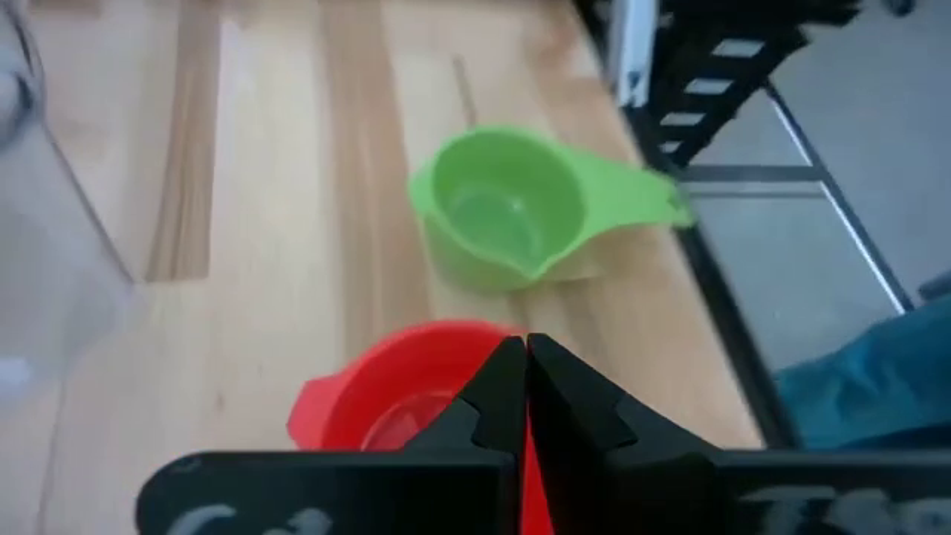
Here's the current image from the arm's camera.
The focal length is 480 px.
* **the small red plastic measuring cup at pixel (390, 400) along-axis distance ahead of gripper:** 0.038 meters
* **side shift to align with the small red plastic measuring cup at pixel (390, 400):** 0.040 meters left
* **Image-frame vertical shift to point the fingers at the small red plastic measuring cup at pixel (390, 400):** Down
